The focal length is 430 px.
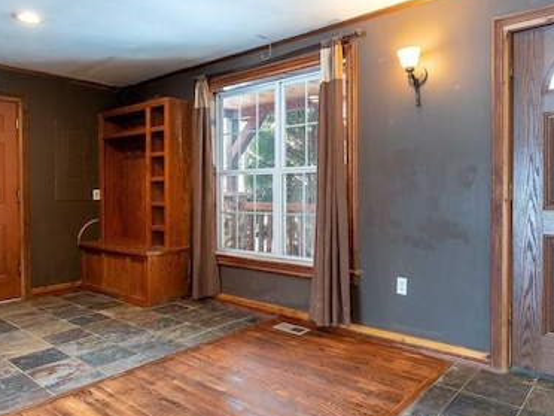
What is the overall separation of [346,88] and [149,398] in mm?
2397

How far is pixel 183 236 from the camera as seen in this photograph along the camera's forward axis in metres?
4.38

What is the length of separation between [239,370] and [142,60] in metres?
3.01

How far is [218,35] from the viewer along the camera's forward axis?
3440mm

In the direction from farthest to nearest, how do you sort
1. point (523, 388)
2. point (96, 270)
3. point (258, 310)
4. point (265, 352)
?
point (96, 270) → point (258, 310) → point (265, 352) → point (523, 388)

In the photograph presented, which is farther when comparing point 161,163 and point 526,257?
point 161,163

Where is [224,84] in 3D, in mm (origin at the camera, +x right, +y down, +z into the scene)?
(-492, -1172, 4046)

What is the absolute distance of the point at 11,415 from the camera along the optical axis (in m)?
2.19

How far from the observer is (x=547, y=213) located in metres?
2.40

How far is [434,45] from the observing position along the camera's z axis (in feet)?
9.03

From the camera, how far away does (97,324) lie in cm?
361

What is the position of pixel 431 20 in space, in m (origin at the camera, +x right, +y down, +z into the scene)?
(1.02, -1.24, 2.76)

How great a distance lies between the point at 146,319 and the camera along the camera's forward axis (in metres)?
3.69

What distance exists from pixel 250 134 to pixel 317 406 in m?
2.53

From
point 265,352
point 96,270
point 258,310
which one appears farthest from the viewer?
point 96,270

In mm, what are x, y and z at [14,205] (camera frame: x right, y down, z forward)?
(-2637, -35, 4428)

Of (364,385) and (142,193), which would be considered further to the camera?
(142,193)

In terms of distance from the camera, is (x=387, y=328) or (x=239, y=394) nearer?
(x=239, y=394)

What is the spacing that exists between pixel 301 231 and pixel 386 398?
1674 mm

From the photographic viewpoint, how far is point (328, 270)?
124 inches

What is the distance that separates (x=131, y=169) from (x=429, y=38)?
361 centimetres

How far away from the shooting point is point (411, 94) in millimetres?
2852

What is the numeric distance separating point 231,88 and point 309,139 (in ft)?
3.33
